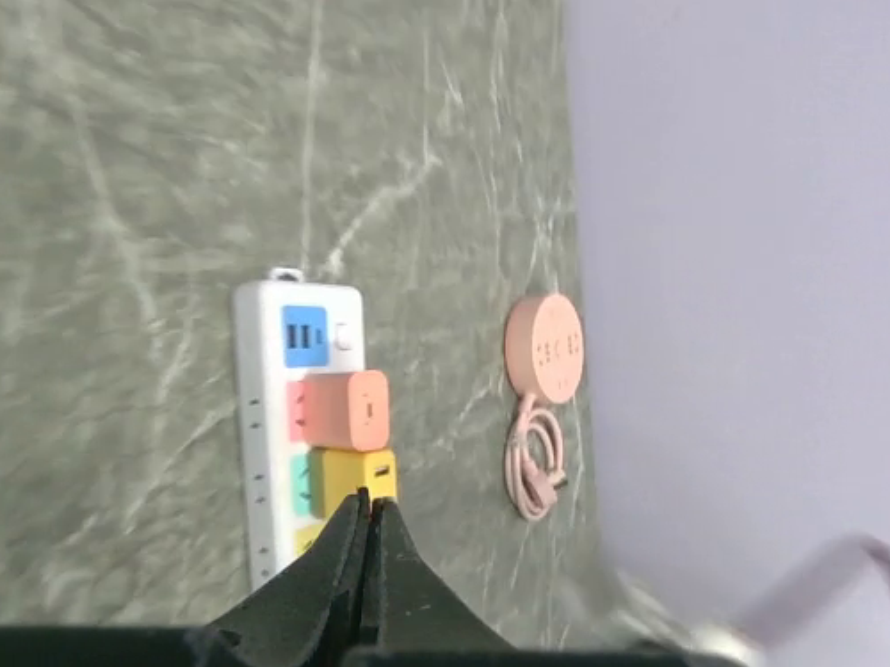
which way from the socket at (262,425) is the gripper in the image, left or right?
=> Right
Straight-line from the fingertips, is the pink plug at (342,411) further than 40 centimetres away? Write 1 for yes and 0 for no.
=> 0
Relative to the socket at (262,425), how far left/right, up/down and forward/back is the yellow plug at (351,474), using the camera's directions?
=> Right: 4.9 centimetres / down: 2.6 centimetres / back: 0.5 centimetres
